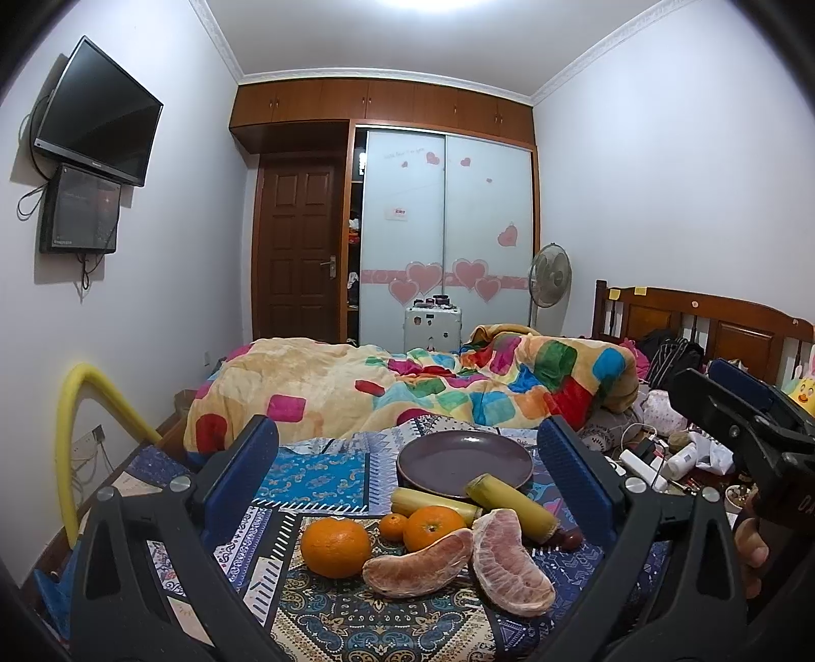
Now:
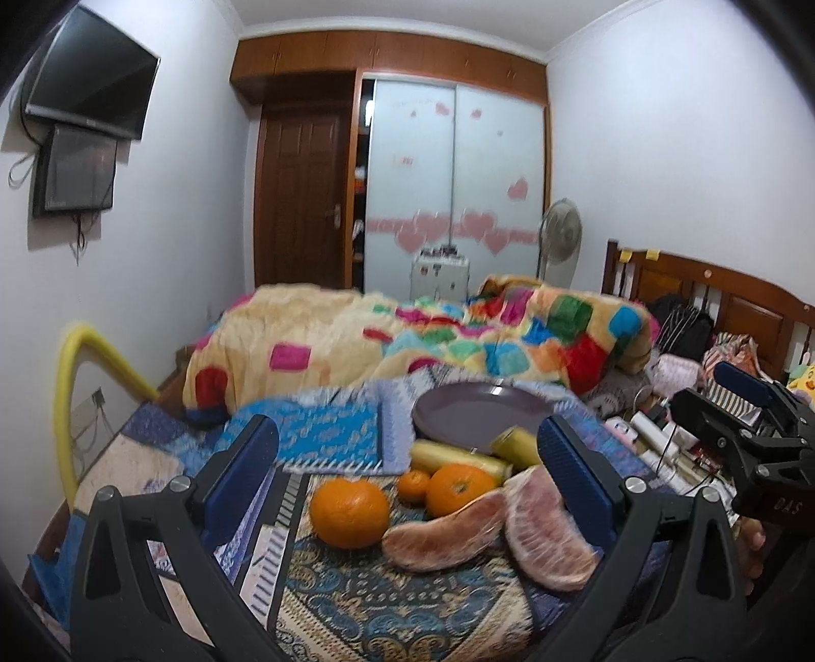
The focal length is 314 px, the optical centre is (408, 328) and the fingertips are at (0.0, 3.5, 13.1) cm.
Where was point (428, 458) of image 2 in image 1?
[407, 502]
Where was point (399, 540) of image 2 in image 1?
[376, 570]
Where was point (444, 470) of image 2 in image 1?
[419, 512]
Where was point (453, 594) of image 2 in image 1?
[425, 617]
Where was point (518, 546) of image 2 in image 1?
[483, 577]
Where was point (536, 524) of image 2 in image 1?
[497, 559]
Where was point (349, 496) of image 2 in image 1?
[334, 532]
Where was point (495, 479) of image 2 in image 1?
[466, 520]
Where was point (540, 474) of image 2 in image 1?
[503, 515]
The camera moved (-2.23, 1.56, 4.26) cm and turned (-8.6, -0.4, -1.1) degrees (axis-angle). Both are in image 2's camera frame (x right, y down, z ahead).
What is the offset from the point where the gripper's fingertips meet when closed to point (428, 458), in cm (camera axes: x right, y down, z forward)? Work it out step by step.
Same point in image 1: (407, 502)
Lens distortion: too large to triangulate
Depth: about 30.1 cm
Right of the camera: about 2.0 cm
Down from the camera: about 13.2 cm
From the fingertips = (right, down, depth) - fingertips = (2.0, 13.2, 30.1) - (0.0, 3.5, 13.1) = (2.0, 9.7, 17.0) cm
Would closing now pinch that exact spot? no
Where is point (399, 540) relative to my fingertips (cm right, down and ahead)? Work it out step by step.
Same point in image 1: (376, 570)
Lens distortion: too large to triangulate
Depth: about 19.3 cm
Right of the camera: about -0.7 cm
Down from the camera: about 15.7 cm
From the fingertips = (right, down, depth) - fingertips = (-0.7, 15.7, 19.3) - (0.0, 3.5, 13.1) = (-0.7, 12.2, 6.2) cm
Would closing now pinch that exact spot? no
